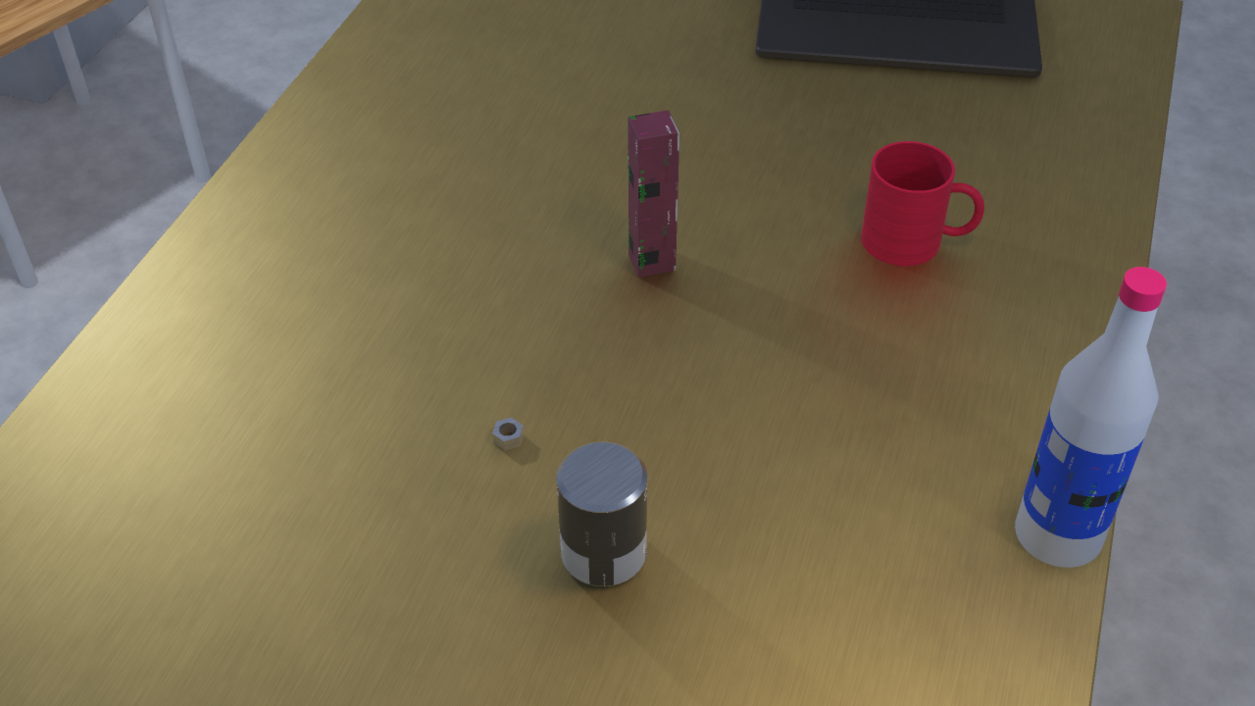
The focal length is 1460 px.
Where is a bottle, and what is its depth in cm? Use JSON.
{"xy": [1093, 432], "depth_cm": 113.1}
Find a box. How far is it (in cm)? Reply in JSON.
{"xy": [653, 192], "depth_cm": 143.1}
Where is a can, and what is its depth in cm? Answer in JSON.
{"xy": [602, 513], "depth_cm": 116.2}
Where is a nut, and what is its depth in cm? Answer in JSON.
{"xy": [508, 428], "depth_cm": 135.6}
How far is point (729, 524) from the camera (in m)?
1.285
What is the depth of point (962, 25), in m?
1.811
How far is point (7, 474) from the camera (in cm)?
132.7
